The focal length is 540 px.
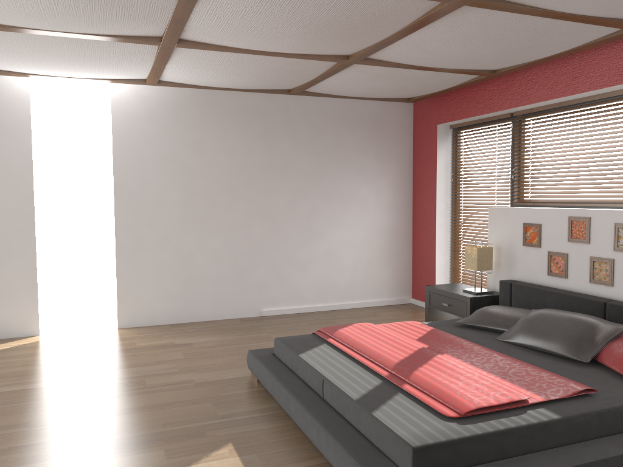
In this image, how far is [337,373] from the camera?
10.0 feet

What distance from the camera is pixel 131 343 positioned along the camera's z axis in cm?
485

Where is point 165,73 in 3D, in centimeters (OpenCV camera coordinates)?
(-126, -137, 464)

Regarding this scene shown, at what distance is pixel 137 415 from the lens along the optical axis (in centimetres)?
324

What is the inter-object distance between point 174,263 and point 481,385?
12.1 feet

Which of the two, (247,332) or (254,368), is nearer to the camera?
(254,368)

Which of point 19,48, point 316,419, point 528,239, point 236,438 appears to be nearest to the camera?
point 316,419

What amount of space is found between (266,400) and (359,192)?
3316 mm

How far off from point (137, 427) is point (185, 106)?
343 centimetres

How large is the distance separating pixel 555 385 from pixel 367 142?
4029 millimetres

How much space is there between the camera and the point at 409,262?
6574 millimetres

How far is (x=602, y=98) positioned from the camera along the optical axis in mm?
4271

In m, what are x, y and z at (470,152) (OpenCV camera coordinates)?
(1.73, -0.88, 5.86)

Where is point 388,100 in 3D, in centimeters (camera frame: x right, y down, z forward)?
(84, -146, 591)

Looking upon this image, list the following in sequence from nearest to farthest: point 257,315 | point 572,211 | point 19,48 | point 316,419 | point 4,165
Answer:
point 316,419, point 19,48, point 572,211, point 4,165, point 257,315

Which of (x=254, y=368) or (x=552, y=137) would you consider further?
(x=552, y=137)

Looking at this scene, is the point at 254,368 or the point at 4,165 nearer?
the point at 254,368

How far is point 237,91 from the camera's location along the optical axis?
5.69 m

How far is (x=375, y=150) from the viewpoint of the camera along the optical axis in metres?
6.32

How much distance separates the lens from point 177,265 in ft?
18.3

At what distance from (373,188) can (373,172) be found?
19 cm

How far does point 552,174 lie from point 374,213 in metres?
2.11

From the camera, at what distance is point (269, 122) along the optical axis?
583 cm
